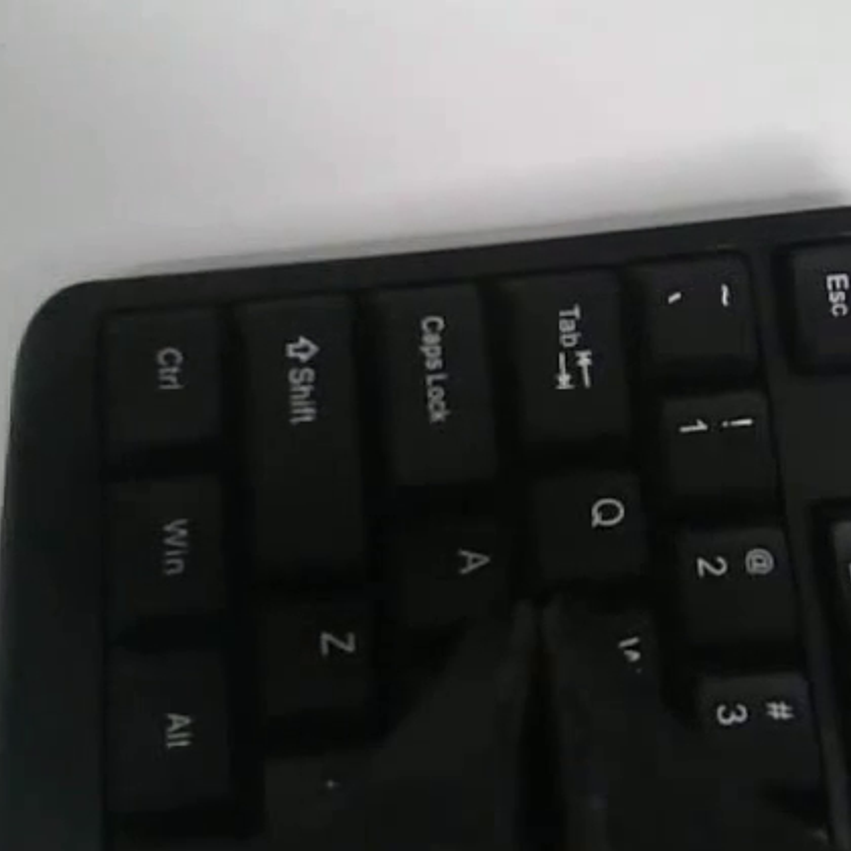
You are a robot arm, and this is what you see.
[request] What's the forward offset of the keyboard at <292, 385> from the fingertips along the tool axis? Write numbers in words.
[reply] Thirty-two millimetres
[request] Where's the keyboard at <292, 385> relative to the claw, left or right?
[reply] Left
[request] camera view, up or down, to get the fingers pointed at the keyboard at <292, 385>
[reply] Up
